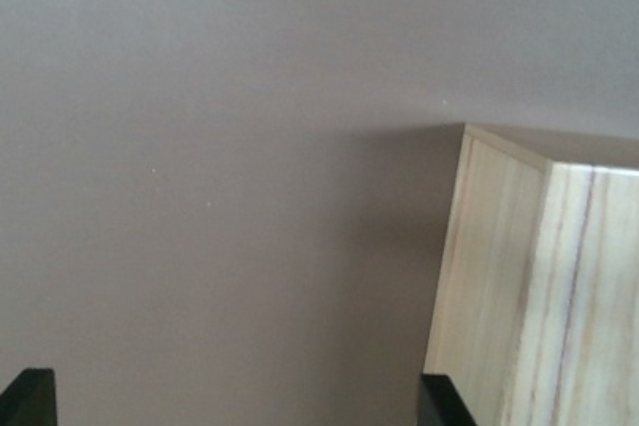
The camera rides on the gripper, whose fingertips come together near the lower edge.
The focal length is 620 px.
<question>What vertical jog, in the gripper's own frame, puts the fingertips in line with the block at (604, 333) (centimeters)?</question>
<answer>7.1 down</answer>
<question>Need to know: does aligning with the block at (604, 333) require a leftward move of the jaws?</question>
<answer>No</answer>
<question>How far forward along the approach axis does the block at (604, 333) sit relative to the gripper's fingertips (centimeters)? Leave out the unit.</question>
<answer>26.2</answer>
